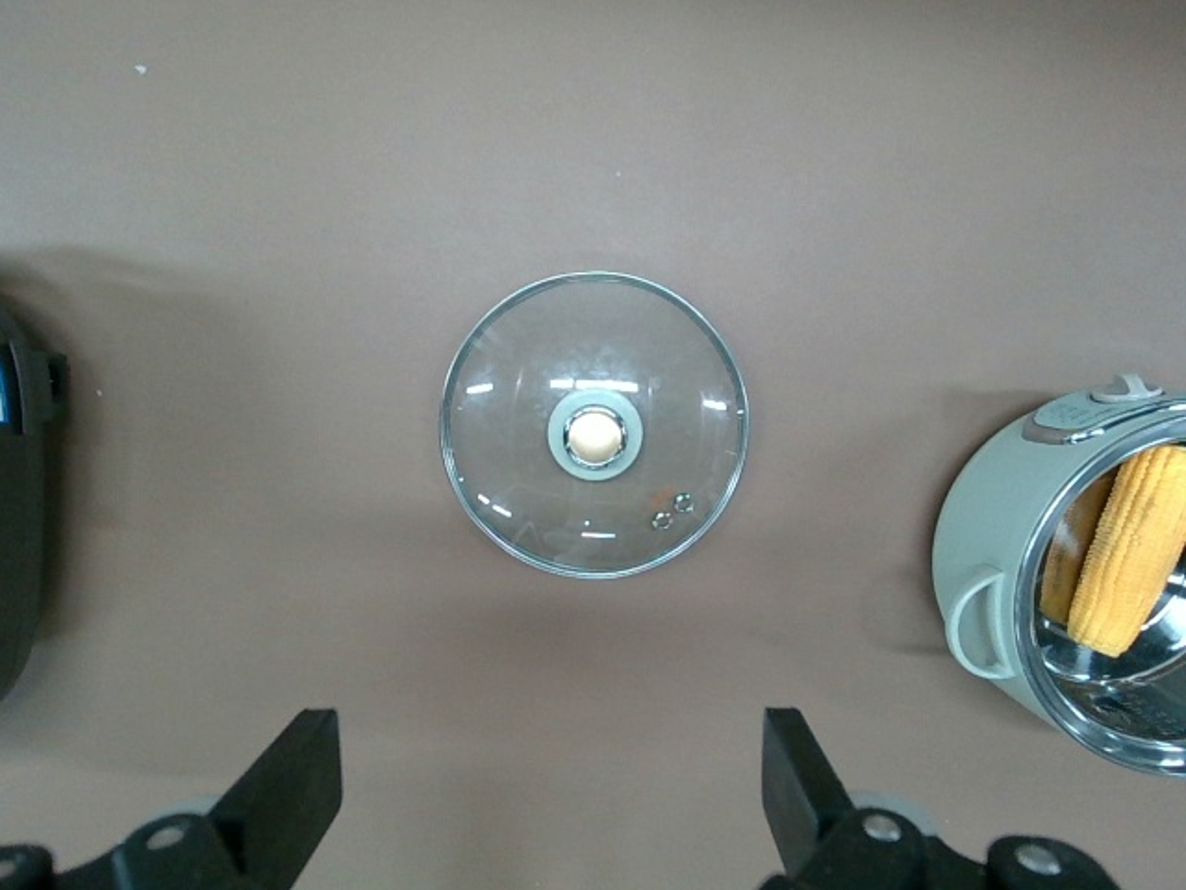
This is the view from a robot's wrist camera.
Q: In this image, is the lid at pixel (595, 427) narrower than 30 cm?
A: Yes
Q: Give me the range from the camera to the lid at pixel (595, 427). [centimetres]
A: Looks like 52.1 cm.
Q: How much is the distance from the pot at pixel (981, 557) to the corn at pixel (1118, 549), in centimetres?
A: Roughly 12.6 cm in a straight line.
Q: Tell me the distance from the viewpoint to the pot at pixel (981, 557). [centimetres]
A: I'd say 49.3 cm.
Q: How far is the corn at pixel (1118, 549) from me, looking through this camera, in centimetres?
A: Looks like 52.8 cm.
